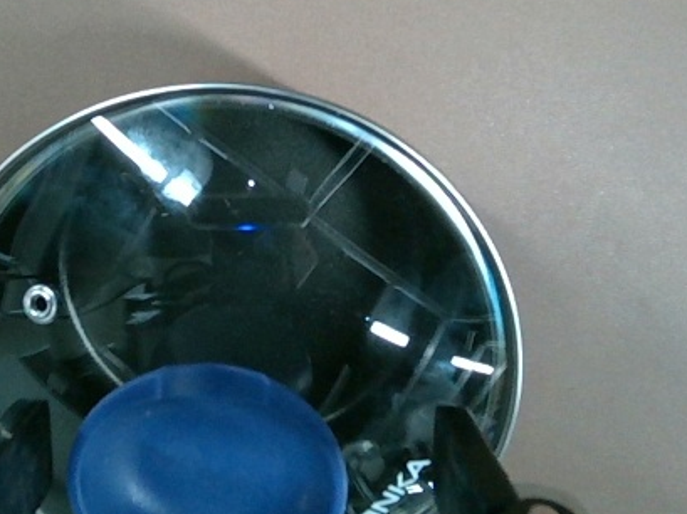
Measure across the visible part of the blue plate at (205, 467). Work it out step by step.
Actual size: about 6.0 cm
Opposite edges: (69, 470), (346, 483)
Apparent size = sqrt((346 - 69)^2 + (483 - 470)^2) = 277 px
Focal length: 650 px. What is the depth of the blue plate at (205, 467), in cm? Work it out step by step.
Distance = focal length * actual size / apparent size = 650 * 6.0 / 277 = 14.1 cm
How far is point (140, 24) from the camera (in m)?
0.246
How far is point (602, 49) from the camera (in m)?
0.246
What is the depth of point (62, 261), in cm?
20.6
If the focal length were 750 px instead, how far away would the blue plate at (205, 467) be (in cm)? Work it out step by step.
Distance = focal length * actual size / apparent size = 750 * 6.0 / 277 = 16.2 cm
